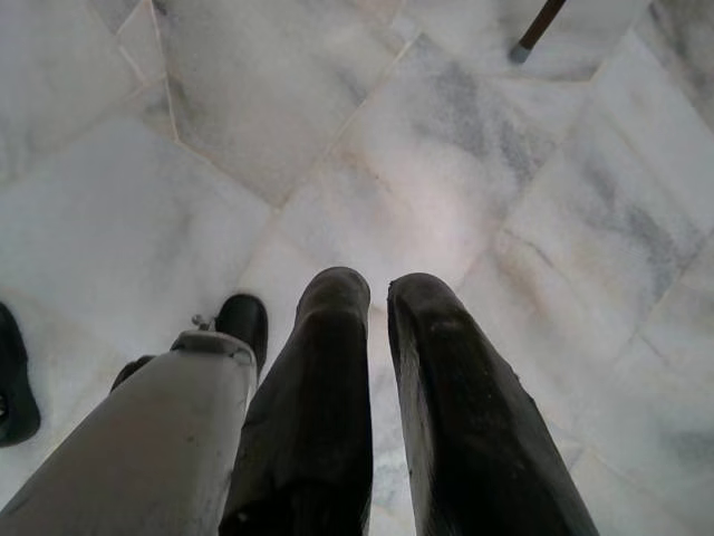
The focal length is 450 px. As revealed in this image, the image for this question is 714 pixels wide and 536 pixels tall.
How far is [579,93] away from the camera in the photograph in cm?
69.8

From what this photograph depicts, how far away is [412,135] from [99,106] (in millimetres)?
445

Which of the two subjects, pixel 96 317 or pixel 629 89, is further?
pixel 629 89

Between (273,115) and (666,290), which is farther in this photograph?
(666,290)

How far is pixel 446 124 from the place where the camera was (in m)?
0.675

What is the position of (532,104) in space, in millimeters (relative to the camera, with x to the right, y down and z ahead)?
(275, -247, 689)

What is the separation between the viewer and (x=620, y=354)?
72.3 centimetres

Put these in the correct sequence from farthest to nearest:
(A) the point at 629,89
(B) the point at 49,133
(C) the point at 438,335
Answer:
(A) the point at 629,89 > (B) the point at 49,133 > (C) the point at 438,335

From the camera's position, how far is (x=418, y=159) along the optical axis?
0.672m

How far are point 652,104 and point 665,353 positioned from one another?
40.8 centimetres

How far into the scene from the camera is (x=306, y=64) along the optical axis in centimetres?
64.7

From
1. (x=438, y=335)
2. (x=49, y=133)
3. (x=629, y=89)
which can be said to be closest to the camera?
(x=438, y=335)

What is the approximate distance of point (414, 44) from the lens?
66.4cm

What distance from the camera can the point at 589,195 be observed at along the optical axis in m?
0.707

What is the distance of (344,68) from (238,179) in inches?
8.85

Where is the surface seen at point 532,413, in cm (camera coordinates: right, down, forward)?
(2.5, 2.1, 6.2)

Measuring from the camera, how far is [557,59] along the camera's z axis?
2.269 feet

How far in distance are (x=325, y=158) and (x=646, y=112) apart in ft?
1.731

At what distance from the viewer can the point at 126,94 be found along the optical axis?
62.0cm

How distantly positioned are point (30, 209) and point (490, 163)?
0.664 meters

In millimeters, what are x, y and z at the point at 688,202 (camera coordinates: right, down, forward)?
(551, -100, 730)

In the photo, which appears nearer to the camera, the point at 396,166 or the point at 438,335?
the point at 438,335

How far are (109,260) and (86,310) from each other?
0.078 meters
